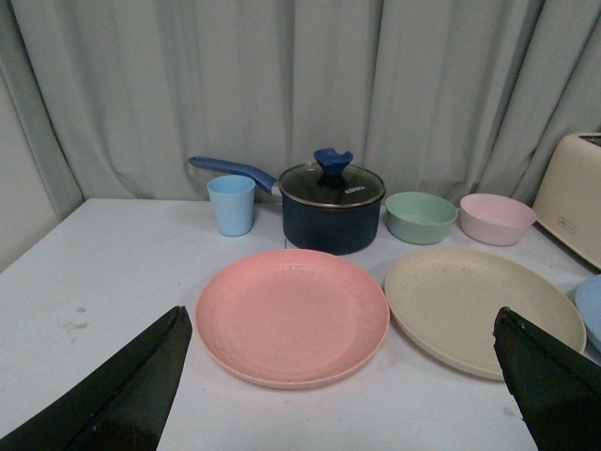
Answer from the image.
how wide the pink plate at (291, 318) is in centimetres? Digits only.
22.1
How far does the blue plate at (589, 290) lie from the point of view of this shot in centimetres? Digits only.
49.7
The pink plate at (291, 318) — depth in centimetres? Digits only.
46.4
